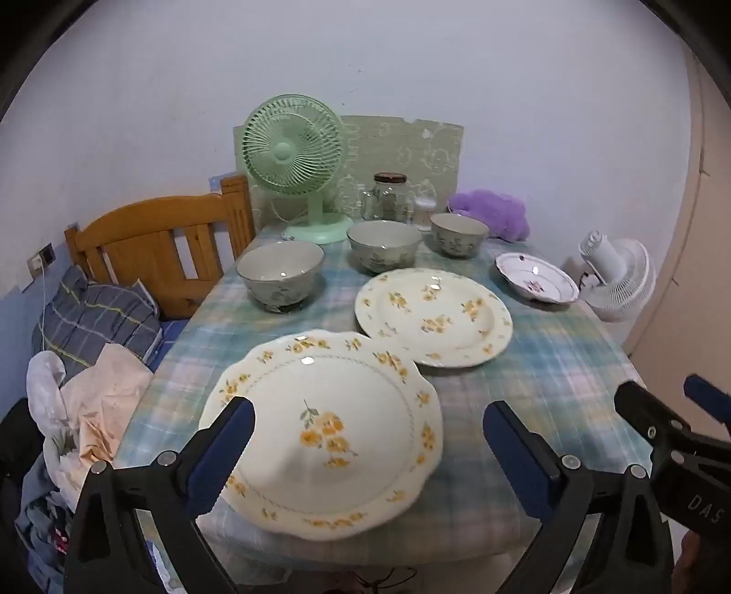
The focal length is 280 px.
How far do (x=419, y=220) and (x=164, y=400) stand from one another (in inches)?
24.98

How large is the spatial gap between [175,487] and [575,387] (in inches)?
15.66

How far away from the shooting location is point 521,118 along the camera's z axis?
0.520 metres

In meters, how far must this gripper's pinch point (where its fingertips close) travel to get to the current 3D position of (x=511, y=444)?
0.071

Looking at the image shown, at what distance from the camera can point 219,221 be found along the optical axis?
68.5cm

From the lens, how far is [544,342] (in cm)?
35.1

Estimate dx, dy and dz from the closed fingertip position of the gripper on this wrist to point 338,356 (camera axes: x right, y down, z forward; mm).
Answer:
(-32, 6, 170)

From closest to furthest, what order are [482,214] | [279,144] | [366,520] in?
[366,520] → [279,144] → [482,214]

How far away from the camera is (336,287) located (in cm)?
44.8

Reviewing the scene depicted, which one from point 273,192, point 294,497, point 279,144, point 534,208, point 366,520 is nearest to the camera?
point 366,520

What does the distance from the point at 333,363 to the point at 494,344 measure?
184 millimetres

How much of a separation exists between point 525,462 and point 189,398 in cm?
32.1

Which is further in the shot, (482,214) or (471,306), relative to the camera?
(482,214)

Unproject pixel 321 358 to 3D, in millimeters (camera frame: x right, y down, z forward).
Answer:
(-51, 43, 300)

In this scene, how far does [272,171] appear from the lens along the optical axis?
0.455m

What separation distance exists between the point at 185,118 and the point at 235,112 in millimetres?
169

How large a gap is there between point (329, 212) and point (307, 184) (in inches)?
9.28

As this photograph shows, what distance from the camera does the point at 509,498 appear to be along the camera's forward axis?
18.8 centimetres

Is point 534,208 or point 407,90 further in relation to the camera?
point 534,208

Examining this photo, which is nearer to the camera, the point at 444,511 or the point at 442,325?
the point at 444,511

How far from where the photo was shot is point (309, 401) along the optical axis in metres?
0.268

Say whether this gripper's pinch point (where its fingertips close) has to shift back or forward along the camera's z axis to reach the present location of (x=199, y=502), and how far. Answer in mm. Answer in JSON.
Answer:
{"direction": "back", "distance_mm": 74}

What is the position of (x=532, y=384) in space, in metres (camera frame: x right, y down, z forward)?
(0.198, 0.079, 0.293)

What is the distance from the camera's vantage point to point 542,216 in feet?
2.275

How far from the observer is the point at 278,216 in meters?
0.720

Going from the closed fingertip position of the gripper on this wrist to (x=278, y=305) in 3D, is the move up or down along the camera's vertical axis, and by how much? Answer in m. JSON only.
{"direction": "up", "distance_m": 0.052}

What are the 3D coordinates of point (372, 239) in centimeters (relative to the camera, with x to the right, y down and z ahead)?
(0.8, -14.3, 49.6)
